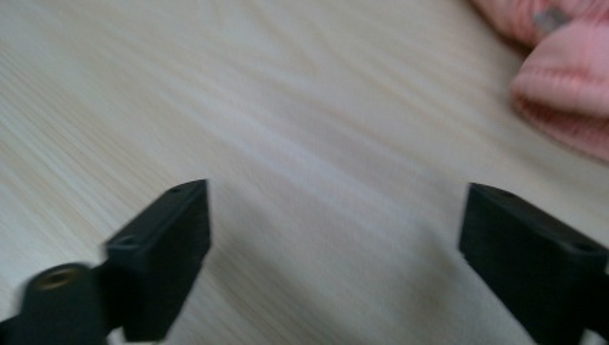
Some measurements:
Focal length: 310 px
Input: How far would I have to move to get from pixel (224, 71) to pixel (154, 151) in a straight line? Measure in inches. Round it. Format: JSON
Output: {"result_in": 2}
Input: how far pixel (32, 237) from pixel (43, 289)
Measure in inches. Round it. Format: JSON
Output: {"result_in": 3}
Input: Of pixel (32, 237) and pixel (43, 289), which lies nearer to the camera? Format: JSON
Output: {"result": "pixel (43, 289)"}
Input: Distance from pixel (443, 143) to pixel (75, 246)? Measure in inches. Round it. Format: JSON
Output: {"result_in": 6}
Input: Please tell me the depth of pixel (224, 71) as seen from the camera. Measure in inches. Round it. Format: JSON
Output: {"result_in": 6}
